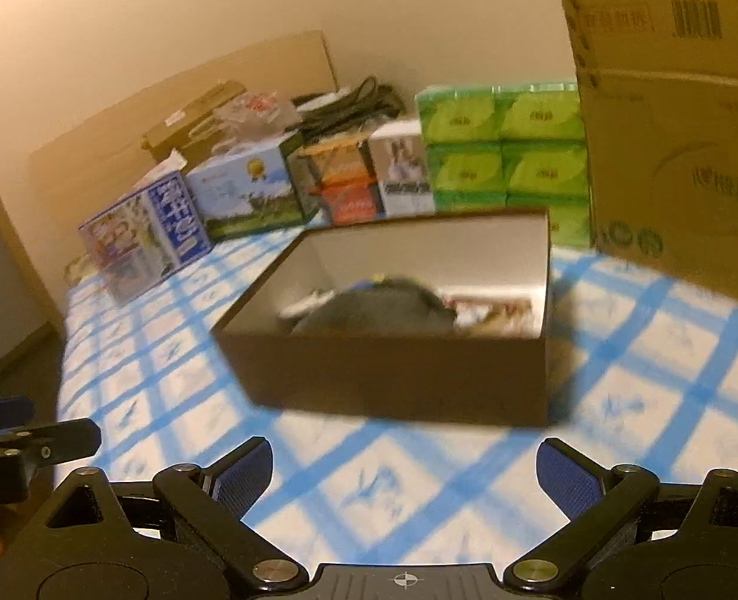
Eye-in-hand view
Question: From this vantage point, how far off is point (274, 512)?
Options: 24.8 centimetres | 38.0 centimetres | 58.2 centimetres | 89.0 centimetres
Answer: 38.0 centimetres

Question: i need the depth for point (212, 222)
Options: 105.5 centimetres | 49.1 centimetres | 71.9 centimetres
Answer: 105.5 centimetres

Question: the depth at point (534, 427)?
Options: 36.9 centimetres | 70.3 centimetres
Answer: 36.9 centimetres

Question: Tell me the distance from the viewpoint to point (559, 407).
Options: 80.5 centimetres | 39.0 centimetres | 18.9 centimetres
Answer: 39.0 centimetres

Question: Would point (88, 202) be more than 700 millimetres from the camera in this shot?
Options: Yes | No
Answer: Yes

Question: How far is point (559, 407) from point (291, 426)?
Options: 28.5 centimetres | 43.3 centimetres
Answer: 28.5 centimetres

